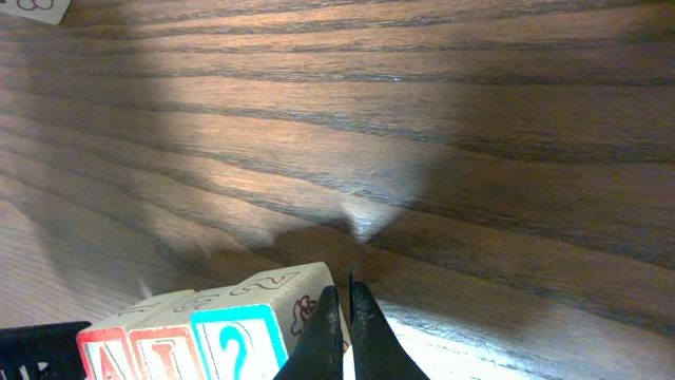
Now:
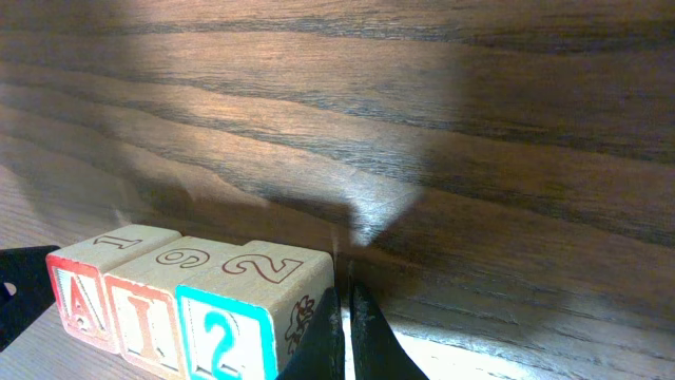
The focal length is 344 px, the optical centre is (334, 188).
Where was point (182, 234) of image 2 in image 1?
[196, 291]
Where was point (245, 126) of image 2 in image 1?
[258, 193]
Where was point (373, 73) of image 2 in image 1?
[375, 163]
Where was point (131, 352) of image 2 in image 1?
out of view
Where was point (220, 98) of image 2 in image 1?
[240, 172]
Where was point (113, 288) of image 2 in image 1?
[138, 343]
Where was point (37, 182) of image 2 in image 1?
[56, 231]
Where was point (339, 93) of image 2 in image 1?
[345, 177]
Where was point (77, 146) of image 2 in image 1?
[100, 201]
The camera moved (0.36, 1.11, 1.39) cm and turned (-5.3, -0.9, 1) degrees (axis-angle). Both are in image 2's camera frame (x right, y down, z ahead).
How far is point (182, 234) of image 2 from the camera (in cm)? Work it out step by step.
Match in image 1: (196, 291)
Lens distortion: small
Without the rotation = (196, 291) rotated by (5.3, 0.9, -1) degrees = (207, 259)
Parallax in x = 207 - 182 = 25 px
Pixels from centre = 207 - 334 = -127 px
Depth = (focal length × move right - pixels from centre × move ahead) / parallax = (344 × 0.36 - (-127) × 1.39) / 25 = (123.84 - (-176.53)) / 25 = 300.37 / 25 = 12.0 cm
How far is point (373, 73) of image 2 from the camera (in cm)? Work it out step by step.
Match in image 1: (375, 163)
Lens distortion: small
Without the rotation = (375, 163) rotated by (5.3, 0.9, -1) degrees = (380, 130)
Parallax in y = 130 - 73 = 57 px
Pixels from centre = 130 - 188 = -58 px
Depth = (focal length × move down - pixels from centre × move ahead) / parallax = (344 × 1.11 - (-58) × 1.39) / 57 = (381.84 - (-80.62)) / 57 = 462.46 / 57 = 8.1 cm
